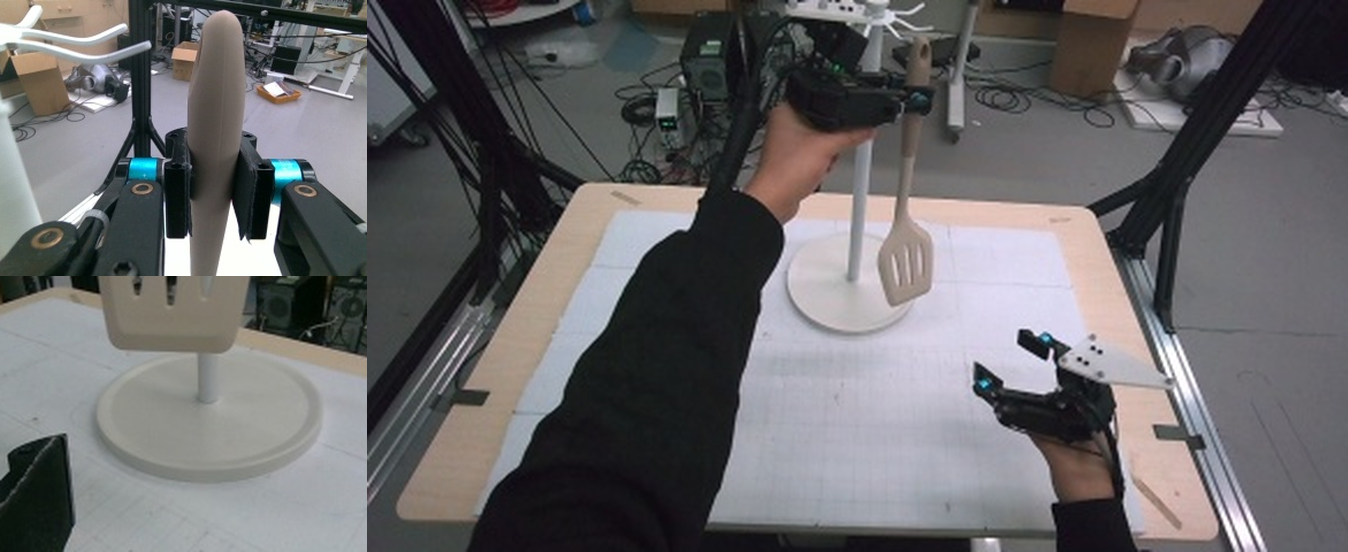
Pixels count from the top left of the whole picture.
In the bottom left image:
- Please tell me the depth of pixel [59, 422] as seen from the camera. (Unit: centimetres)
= 39.8
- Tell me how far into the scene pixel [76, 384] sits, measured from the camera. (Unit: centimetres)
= 46.2
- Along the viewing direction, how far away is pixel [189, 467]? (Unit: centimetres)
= 31.8
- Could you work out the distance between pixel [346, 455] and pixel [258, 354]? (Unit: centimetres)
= 17.5
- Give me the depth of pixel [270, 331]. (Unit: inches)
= 74.9
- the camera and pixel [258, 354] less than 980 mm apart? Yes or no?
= Yes
